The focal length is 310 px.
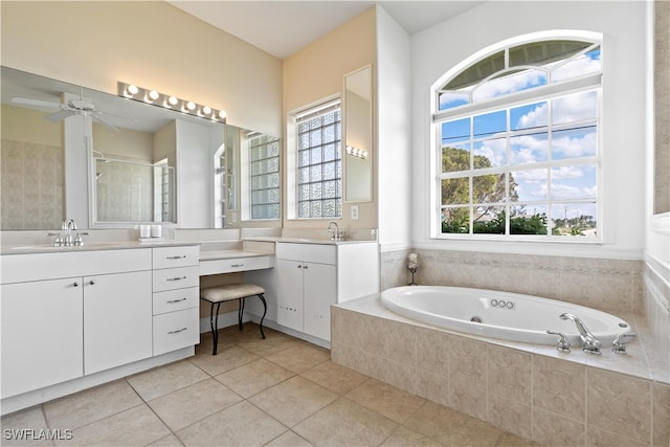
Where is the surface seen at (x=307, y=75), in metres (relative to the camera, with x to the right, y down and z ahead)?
(-0.31, -1.64, 3.46)

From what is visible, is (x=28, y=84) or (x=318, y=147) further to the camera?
(x=318, y=147)

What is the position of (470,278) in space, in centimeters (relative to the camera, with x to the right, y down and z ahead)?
(121, 50, 279)

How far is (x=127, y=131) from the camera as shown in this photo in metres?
2.56

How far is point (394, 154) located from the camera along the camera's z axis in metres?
2.98

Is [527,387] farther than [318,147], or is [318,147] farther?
[318,147]

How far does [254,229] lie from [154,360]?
1.59 m

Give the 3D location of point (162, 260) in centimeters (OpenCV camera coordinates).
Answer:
(-124, 26, 225)

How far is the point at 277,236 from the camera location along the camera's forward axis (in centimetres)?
369

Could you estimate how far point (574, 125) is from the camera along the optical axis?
241 centimetres

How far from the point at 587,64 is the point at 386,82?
60.4 inches

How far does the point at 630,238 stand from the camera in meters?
2.11

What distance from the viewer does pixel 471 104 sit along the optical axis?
9.52 ft

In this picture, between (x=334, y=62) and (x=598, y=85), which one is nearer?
(x=598, y=85)

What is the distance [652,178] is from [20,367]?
362cm

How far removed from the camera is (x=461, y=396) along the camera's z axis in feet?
5.55

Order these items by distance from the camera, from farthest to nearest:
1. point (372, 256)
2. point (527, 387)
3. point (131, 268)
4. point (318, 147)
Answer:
point (318, 147) > point (372, 256) > point (131, 268) > point (527, 387)

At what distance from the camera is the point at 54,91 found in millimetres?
2213

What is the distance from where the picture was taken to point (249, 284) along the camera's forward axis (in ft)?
10.0

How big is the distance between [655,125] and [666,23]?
530 mm

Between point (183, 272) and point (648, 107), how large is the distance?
10.8 feet

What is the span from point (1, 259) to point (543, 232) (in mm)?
3591

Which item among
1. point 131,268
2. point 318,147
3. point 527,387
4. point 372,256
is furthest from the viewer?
point 318,147
